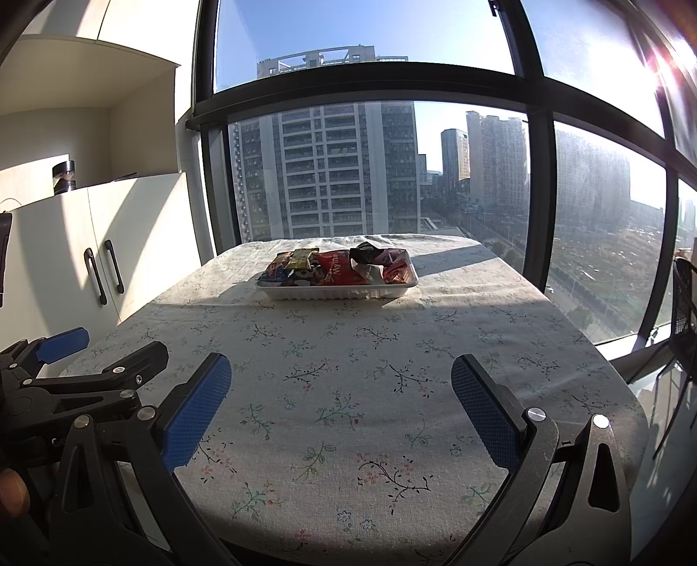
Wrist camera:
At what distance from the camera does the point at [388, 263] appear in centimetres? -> 46.8 cm
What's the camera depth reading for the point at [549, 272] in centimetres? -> 76.2 cm
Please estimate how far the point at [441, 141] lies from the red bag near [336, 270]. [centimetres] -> 62.8 cm
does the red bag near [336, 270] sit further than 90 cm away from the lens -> nope
